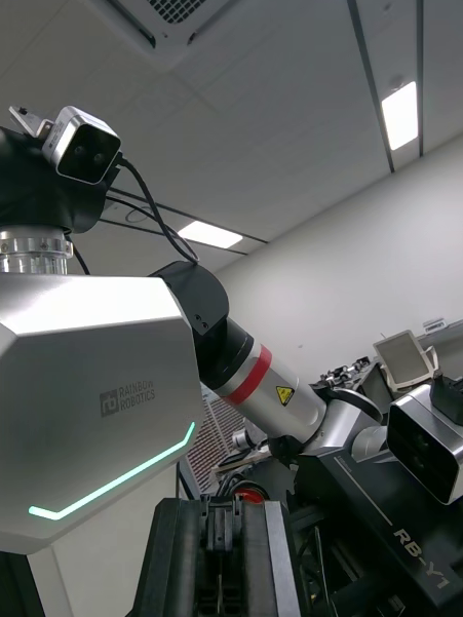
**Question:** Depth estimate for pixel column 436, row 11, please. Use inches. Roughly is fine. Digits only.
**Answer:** 102

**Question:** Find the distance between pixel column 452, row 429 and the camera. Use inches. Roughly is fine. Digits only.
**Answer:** 7

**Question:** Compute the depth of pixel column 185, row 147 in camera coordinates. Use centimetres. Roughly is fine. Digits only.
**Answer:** 289

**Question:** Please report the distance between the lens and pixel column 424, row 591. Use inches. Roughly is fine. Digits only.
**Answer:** 7

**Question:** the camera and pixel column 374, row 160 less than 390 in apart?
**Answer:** Yep

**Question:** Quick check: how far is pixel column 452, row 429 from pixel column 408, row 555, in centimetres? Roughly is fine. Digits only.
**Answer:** 7

